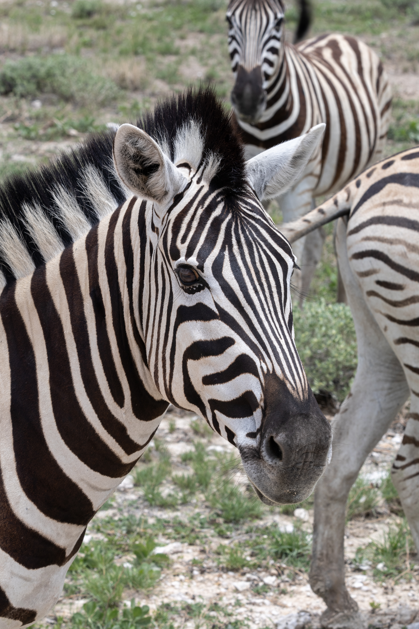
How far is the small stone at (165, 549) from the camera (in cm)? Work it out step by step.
Endpoints: (153, 552), (182, 545)
True span ≈ 18.3 cm
Span in the image = √((182 - 153)² + (552 - 545)²) = 30 px
Focal length ≈ 1150 px
Depth = focal length × true span / span in the image = 1150 × 18.3 / 30 = 701.5 cm
